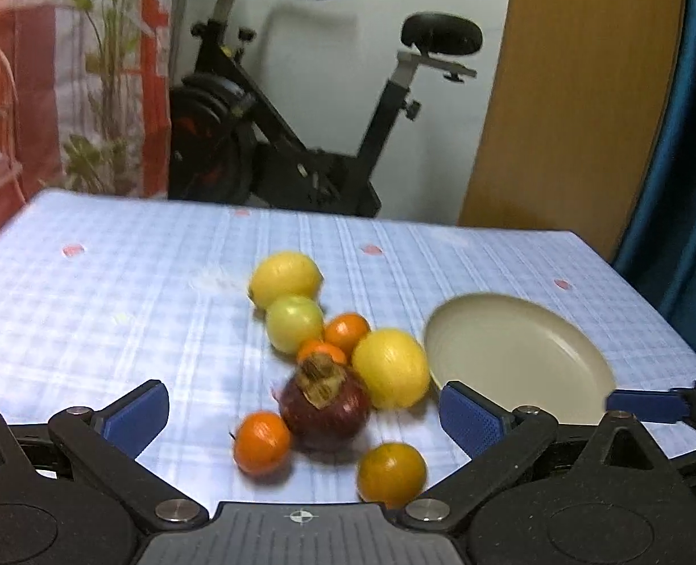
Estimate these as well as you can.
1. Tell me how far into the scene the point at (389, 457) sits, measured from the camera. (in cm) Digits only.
23.0
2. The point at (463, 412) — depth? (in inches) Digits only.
4.9
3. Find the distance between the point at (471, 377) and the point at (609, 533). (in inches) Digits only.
12.2
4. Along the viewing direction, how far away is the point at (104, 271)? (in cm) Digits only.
39.0
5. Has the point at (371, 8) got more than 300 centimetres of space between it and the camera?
No.
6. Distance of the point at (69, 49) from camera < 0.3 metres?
No.
